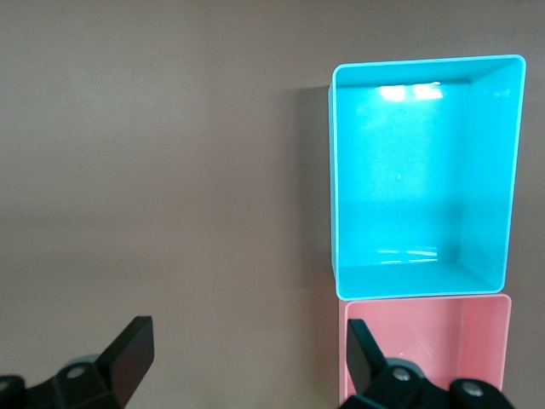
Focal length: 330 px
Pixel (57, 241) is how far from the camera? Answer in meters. 0.558
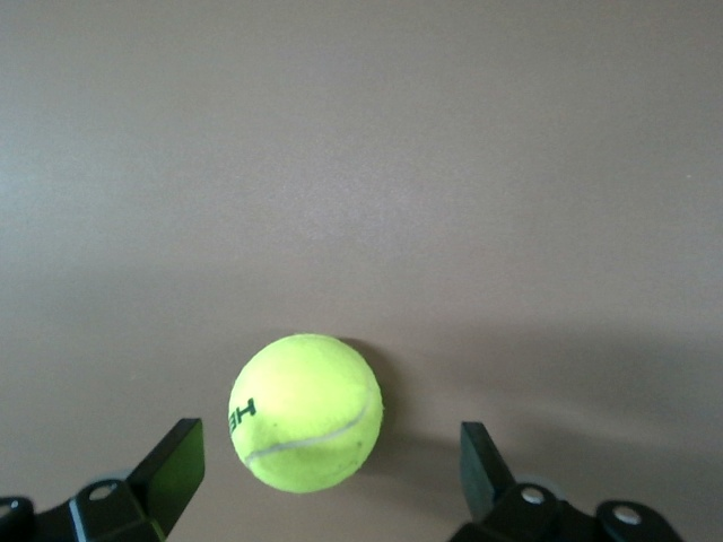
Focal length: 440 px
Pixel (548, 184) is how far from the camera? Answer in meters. 0.196
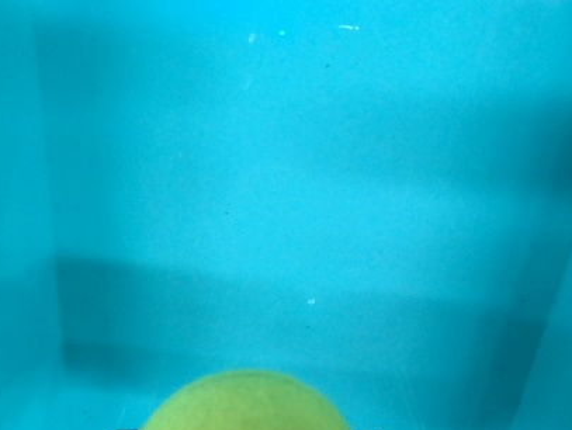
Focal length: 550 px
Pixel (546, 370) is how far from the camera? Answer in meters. 0.240
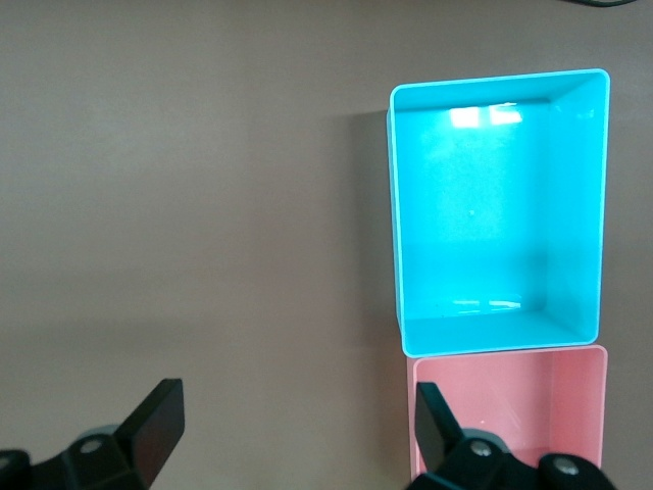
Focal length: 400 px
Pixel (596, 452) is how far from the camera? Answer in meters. 0.518
